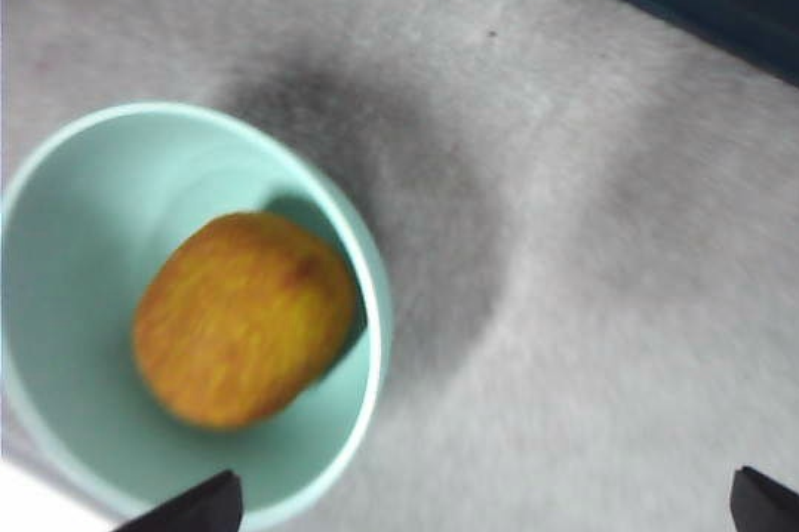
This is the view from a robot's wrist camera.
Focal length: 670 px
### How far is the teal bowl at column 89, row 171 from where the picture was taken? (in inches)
7.6

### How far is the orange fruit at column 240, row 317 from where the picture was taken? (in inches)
7.6

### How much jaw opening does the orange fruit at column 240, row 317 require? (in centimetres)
7.1

